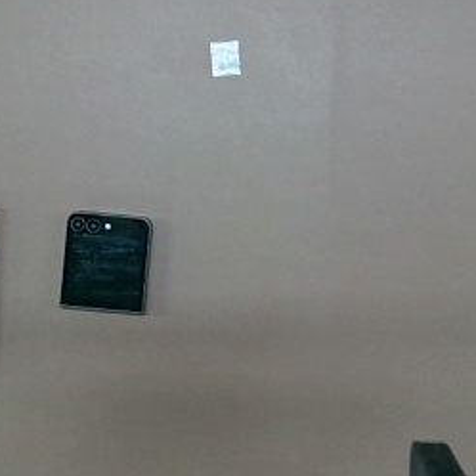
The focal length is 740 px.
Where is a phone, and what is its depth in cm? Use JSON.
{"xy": [108, 247], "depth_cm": 63.5}
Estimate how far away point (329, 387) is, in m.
0.645
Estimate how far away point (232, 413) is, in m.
0.645
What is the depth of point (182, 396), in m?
0.645
